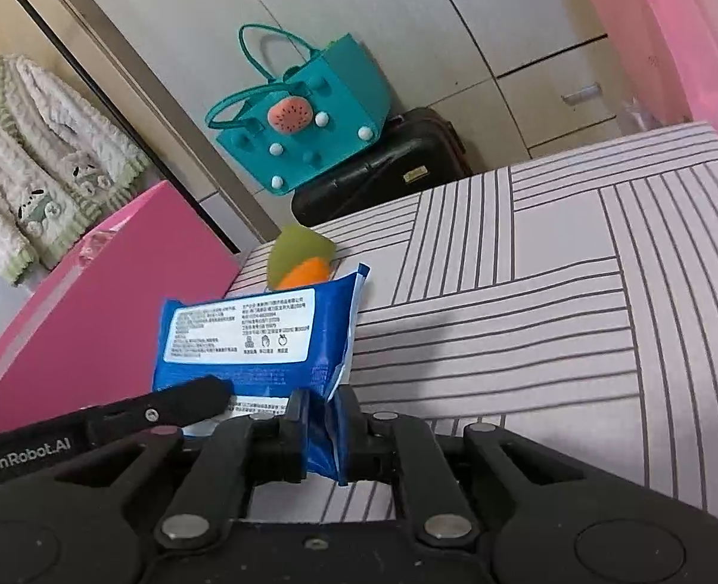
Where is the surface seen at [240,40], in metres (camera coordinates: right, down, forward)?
(-0.249, -0.559, 0.844)

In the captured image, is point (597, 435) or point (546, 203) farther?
point (546, 203)

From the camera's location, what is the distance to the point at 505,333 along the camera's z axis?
7.64 inches

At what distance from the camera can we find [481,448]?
0.081 meters

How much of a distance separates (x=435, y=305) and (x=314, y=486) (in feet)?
0.362

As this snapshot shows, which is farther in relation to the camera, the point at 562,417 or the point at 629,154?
the point at 629,154

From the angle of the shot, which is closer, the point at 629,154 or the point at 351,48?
the point at 629,154

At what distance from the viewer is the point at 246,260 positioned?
418mm

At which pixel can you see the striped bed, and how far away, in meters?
(588, 291), 0.182 meters

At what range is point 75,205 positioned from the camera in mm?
1027

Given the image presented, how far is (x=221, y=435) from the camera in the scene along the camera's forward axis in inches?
3.42

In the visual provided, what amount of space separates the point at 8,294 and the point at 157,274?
1.558 m

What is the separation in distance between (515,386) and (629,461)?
2.35 inches

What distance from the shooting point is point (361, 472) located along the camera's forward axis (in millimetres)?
93

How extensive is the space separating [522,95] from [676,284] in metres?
0.878

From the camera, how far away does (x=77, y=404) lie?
0.838 ft

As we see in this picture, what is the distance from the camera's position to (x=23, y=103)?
93.1 cm

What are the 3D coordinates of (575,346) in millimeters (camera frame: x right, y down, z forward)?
(89, 22, 166)
